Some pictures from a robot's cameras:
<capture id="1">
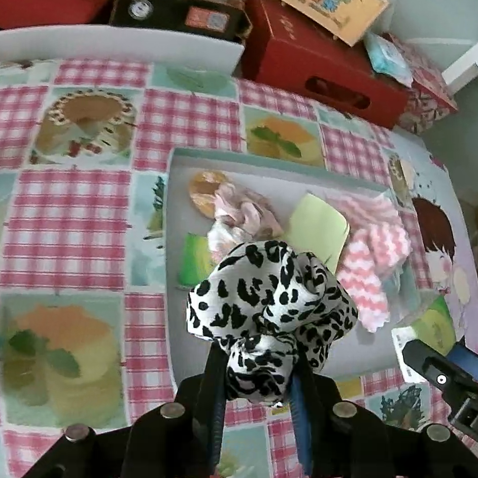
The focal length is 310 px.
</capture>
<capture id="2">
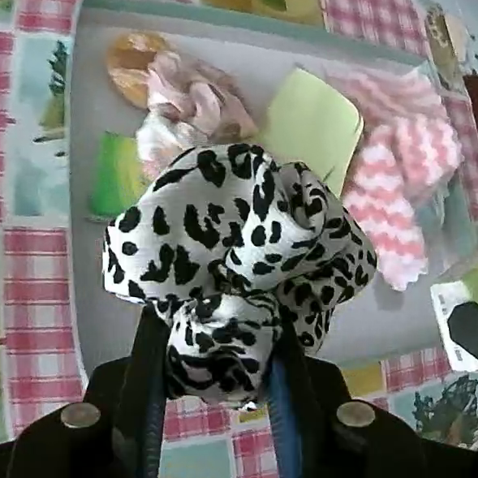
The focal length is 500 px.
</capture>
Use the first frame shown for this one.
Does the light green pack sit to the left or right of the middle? right
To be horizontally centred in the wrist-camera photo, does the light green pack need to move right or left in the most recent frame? left
